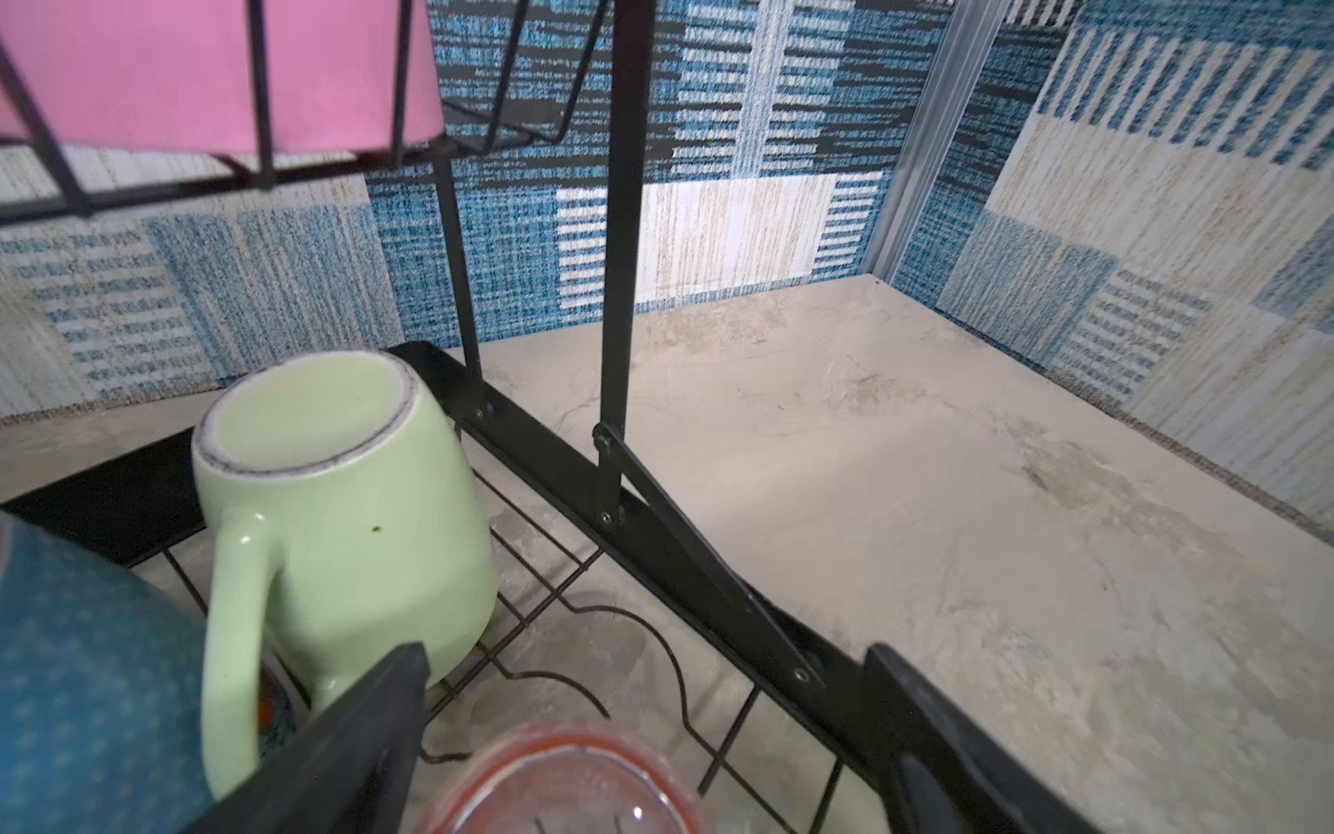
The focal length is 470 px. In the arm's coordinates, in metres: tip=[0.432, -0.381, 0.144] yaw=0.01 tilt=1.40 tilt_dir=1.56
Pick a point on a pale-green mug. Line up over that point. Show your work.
Pale-green mug: at (339, 497)
Going straight down, the gripper lands: below the picture
Gap right in the picture ≈ -0.080 m
Gap up in the picture ≈ 0.038 m
Picture right, in the arm's axes = (cos(yaw), sin(yaw)) = (cos(0.01), sin(0.01)) = (1.000, 0.010)
Picture up, in the arm's axes = (-sin(yaw), cos(yaw)) = (-0.010, 1.000)
Move = gap right · picture right + gap up · picture up = -0.080 · (1.000, 0.010) + 0.038 · (-0.010, 1.000) = (-0.080, 0.037) m
Target = tip + move = (0.432, -0.381) + (-0.080, 0.037) = (0.352, -0.344) m
Length of the move = √((-0.080)² + 0.037²) = 0.088 m
Lined up to begin with (within 0.02 m)? 0.088 ≥ 0.02, so no
